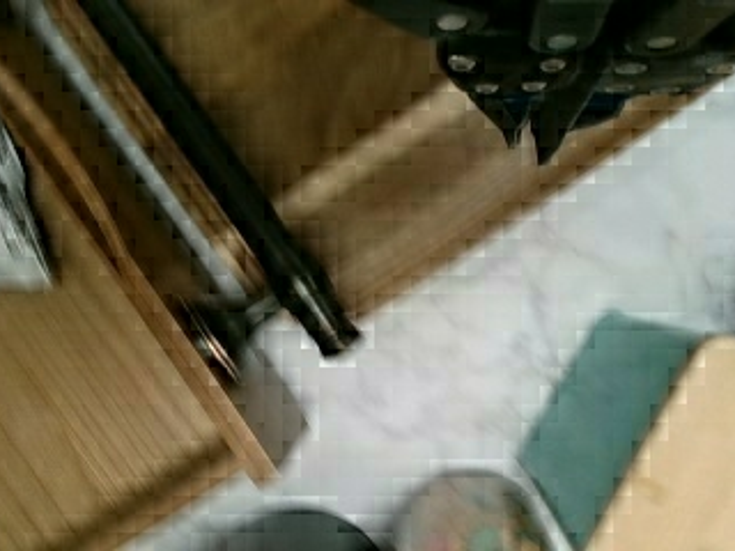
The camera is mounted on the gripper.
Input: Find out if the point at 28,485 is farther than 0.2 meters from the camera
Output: yes
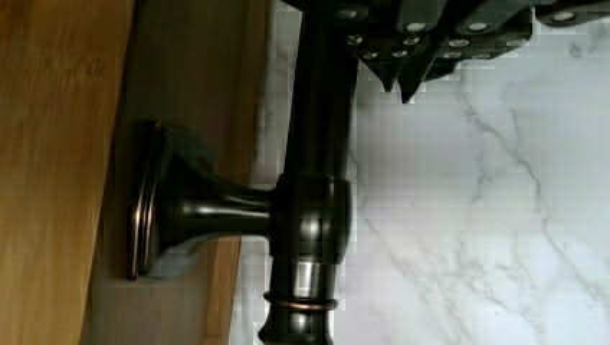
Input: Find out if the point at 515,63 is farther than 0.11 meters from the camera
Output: yes
